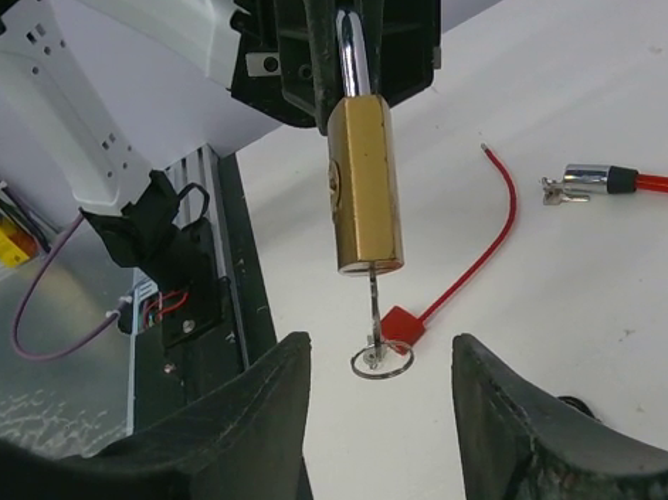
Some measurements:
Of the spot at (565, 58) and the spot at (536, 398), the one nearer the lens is the spot at (536, 398).
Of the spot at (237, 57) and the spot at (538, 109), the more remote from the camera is the spot at (538, 109).
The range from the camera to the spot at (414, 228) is twenty-two inches.
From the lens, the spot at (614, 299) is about sixteen inches away.
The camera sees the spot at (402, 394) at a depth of seventeen inches.
